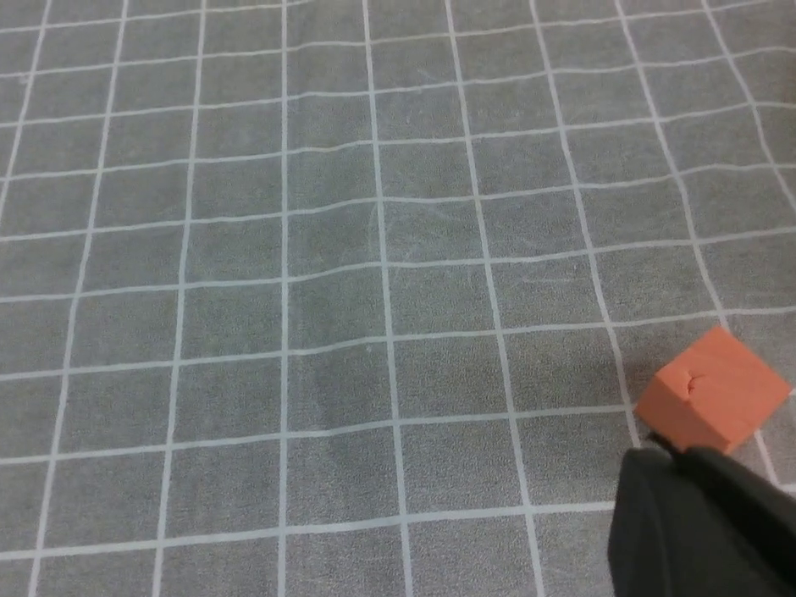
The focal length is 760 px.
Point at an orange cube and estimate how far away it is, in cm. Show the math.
Position in the image: (712, 398)
Edge pixels: (671, 441), (752, 352)
Apparent size = √((752 - 671)² + (441 - 352)²) = 120 px
Actual size ≈ 4.4 cm
Distance = focal length · actual size / apparent size = 760 · 4.4 / 120 = 27.9 cm
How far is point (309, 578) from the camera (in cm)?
28.3
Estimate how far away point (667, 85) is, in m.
0.402
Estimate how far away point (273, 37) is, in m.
0.441
